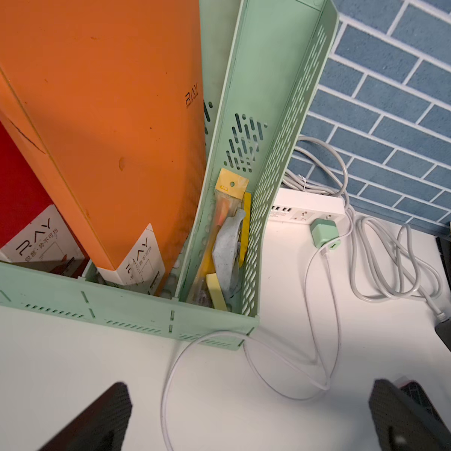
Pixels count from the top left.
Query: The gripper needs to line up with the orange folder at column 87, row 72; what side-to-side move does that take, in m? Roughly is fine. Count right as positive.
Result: -0.10
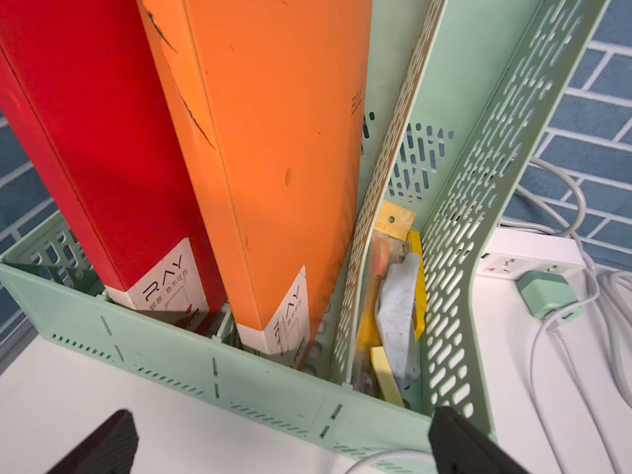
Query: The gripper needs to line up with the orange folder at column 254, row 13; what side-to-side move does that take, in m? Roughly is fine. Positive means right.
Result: -0.01
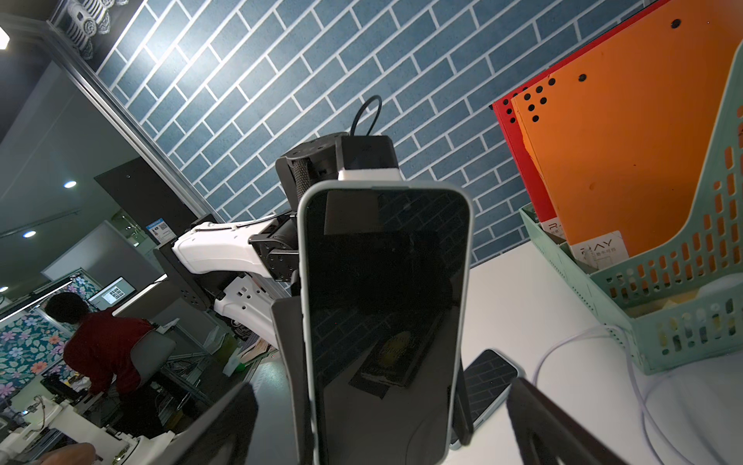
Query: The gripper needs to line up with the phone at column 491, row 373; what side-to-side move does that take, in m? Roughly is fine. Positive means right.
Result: 0.18
